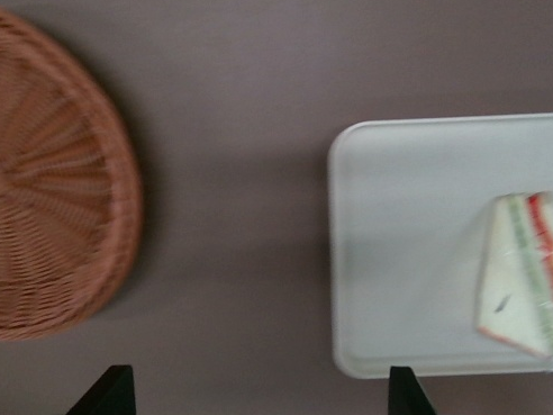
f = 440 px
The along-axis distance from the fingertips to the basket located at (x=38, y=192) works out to 253 millimetres.
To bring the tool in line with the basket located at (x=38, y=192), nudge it left.
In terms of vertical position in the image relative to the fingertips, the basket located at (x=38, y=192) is further up.
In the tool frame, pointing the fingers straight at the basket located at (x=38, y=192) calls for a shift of 228 millimetres left and 48 millimetres up.
